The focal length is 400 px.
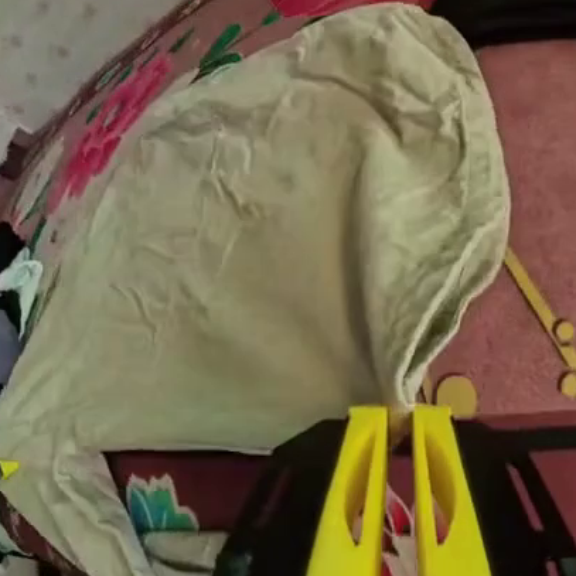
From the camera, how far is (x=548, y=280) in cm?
22.9

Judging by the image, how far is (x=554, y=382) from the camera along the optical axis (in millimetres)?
200

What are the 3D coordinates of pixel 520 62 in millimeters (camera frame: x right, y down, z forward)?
(205, -242, 335)

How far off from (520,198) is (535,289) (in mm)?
78

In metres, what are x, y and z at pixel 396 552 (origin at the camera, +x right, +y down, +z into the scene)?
(0.065, 0.168, 0.210)

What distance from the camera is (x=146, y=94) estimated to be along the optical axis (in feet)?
3.126

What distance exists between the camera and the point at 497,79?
33.9 cm

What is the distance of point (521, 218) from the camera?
0.853ft

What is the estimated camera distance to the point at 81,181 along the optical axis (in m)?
0.952

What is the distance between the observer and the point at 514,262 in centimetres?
24.9

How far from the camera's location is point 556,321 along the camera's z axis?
215 mm

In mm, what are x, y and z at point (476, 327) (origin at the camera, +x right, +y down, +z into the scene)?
(124, 22, 246)

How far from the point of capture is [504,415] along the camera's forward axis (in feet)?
0.691
